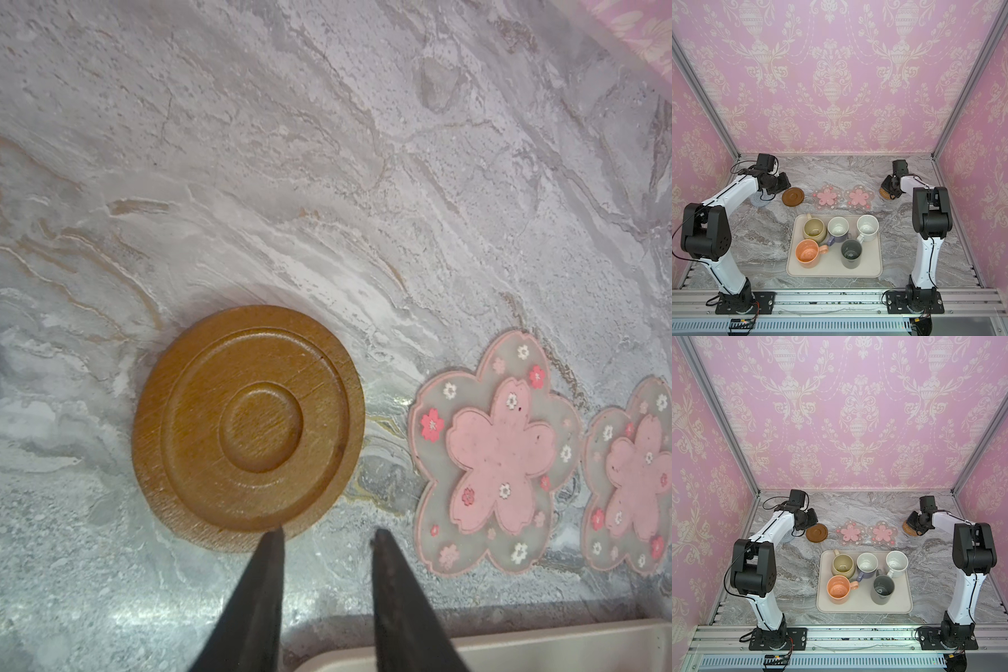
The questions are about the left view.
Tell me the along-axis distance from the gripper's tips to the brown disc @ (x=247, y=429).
around 8.3 centimeters
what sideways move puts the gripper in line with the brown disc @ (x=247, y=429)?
left by 3.7 centimeters
